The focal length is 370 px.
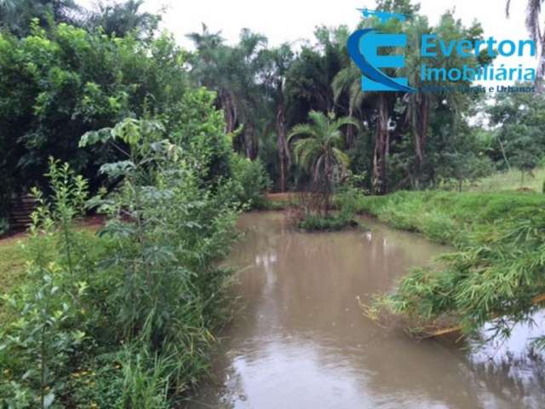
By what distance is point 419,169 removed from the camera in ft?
49.5

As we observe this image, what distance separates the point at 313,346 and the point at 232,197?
7.51 feet

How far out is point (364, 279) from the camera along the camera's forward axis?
6340 mm

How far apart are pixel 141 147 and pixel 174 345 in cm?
161

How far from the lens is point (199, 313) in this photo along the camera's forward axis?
350cm

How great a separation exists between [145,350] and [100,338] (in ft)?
1.76

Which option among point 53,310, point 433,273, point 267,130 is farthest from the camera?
point 267,130

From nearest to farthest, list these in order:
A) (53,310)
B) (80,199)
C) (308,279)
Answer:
1. (53,310)
2. (80,199)
3. (308,279)

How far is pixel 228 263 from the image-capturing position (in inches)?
295

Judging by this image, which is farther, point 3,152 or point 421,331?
point 3,152

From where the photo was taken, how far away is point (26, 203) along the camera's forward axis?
8.38m

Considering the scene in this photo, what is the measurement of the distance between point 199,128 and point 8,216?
4.29 m

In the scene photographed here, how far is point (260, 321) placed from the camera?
464 centimetres

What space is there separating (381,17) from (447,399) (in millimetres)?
14896

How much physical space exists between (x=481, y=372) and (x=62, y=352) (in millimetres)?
3459

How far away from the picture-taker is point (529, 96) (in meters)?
18.0

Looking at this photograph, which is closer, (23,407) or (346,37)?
(23,407)

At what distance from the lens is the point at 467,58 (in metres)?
12.9

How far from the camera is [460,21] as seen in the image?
14.5 metres

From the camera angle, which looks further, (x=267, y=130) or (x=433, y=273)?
(x=267, y=130)

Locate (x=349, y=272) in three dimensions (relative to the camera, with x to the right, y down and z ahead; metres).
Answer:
(1.40, 1.23, 6.79)

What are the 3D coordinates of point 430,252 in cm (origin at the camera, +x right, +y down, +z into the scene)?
(339, 103, 799)

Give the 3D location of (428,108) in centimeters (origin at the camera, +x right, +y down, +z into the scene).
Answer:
(598, -367, 1426)
